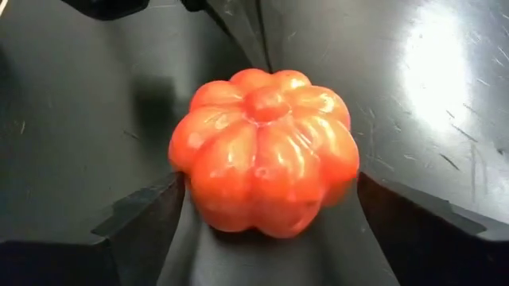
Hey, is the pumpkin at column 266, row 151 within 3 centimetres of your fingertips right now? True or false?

True

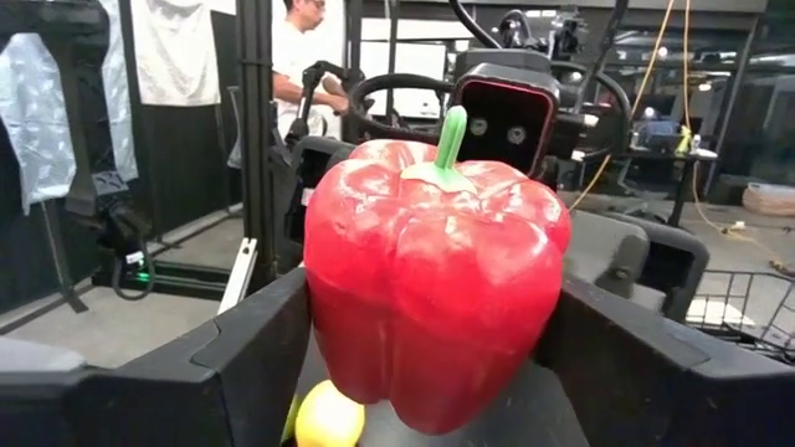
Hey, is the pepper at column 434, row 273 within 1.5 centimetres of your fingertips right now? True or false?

False

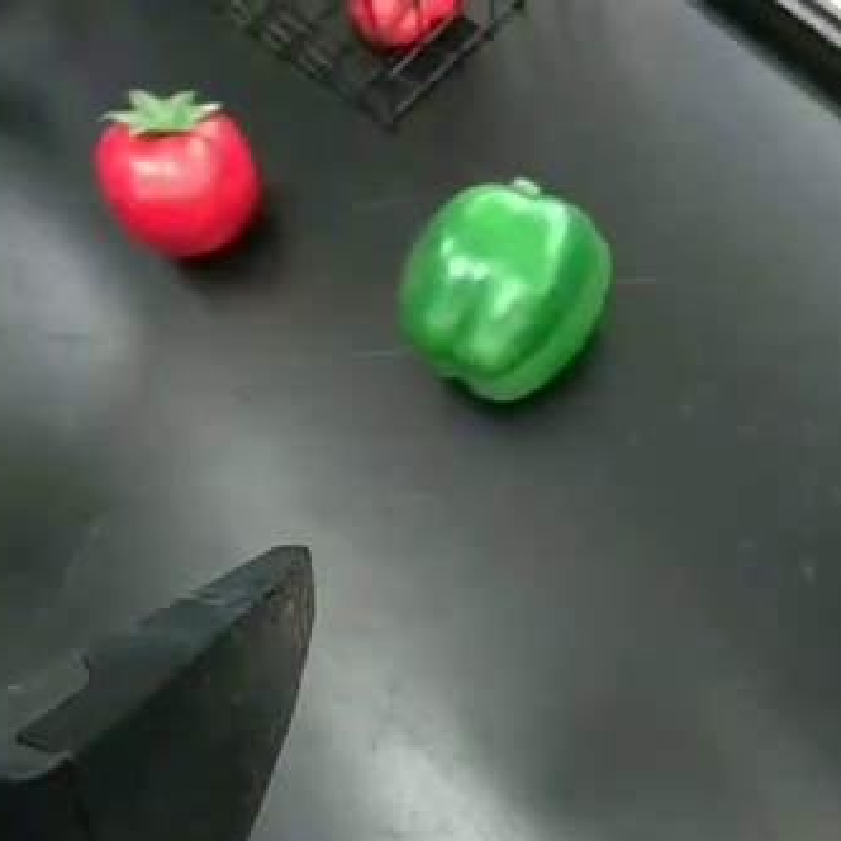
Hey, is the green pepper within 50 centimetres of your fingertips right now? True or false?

True

